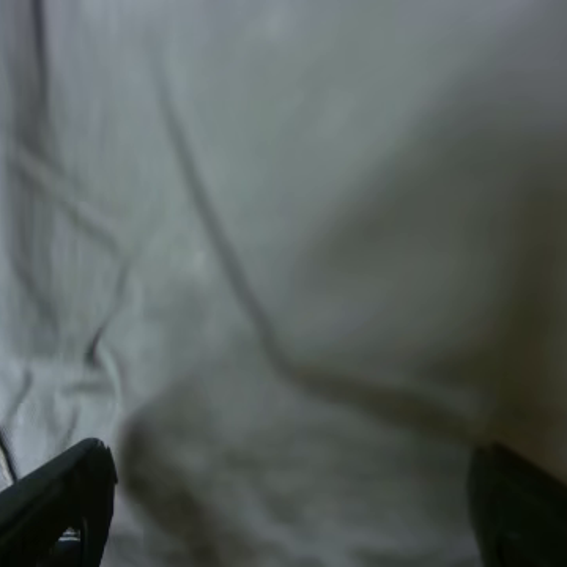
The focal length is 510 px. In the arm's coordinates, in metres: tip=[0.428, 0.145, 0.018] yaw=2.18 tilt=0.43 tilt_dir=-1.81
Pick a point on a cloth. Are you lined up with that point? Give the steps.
Cloth: pixel (345, 237)
Spot straight below the gripper: (321, 419)
Error right in the image: about 0.005 m
Error up in the image: about 0.042 m
Image right, in the arm's axes = (cos(yaw), sin(yaw)) = (cos(2.18), sin(2.18)) = (-0.572, 0.820)
Image up, in the arm's axes = (-sin(yaw), cos(yaw)) = (-0.820, -0.572)
Move = error right * image right + error up * image up = 0.005 * (-0.572, 0.820) + 0.042 * (-0.820, -0.572) = (-0.037, -0.020) m
Goal = tip + move = (0.428, 0.145) + (-0.037, -0.020) = (0.391, 0.125) m
Length of the move = sqrt((-0.037)^2 + (-0.020)^2) = 0.042 m
Lined up (within 0.02 m)? 0.042 >= 0.02, so no
